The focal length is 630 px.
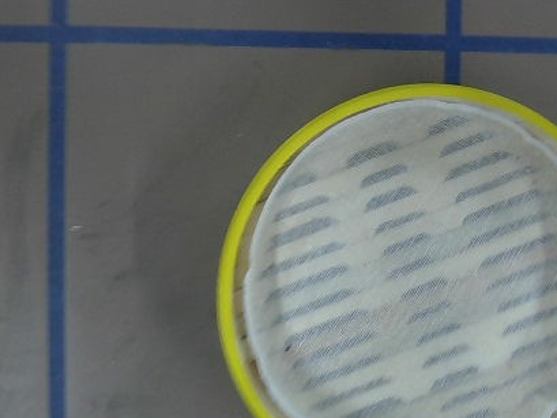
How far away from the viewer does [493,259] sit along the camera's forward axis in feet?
1.220

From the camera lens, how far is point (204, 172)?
0.386 m

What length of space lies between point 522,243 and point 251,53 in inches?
7.88

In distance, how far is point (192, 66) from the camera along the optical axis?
38.4 cm

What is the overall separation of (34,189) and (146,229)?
69 millimetres

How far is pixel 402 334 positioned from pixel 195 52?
0.209 metres

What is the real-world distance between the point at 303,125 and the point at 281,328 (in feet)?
0.405

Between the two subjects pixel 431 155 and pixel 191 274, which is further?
pixel 191 274

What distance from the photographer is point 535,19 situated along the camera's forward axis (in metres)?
0.383

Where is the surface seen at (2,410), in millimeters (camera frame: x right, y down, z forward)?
(-166, 122, 388)

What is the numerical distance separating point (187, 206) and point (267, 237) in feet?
0.186

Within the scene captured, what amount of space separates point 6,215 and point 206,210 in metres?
0.118

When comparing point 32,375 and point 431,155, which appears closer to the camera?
point 431,155

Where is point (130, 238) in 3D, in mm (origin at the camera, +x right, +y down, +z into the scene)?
(-89, 18, 386)

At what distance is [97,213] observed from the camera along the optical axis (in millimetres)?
386

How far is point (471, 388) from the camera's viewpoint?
0.368m

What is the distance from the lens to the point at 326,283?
1.204 feet

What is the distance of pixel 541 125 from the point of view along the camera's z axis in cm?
34.7

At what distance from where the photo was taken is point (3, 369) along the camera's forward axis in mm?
388

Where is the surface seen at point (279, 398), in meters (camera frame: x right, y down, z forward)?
(0.001, 0.110, 0.362)
